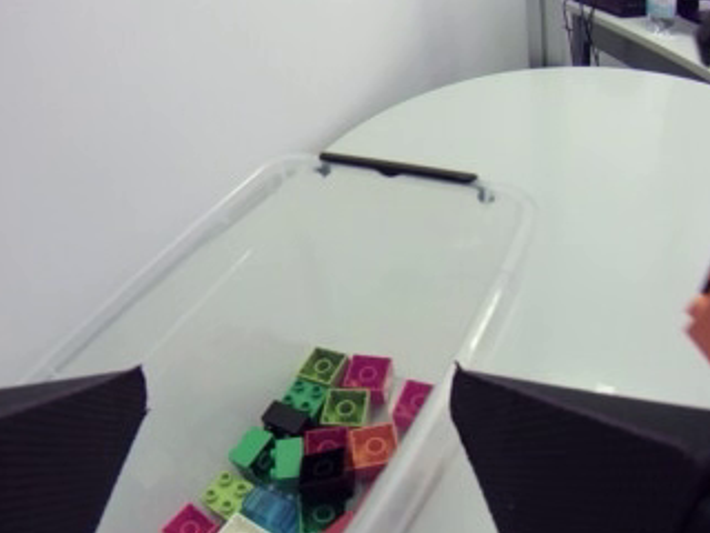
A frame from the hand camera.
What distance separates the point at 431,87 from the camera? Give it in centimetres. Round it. roughly 97 centimetres
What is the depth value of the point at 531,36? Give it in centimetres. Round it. roughly 86 centimetres
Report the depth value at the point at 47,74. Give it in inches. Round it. roughly 15 inches
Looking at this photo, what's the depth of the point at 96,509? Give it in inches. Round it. roughly 3 inches
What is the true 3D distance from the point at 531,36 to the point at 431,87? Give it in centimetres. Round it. roughly 23 centimetres
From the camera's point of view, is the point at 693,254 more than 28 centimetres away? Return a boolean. true
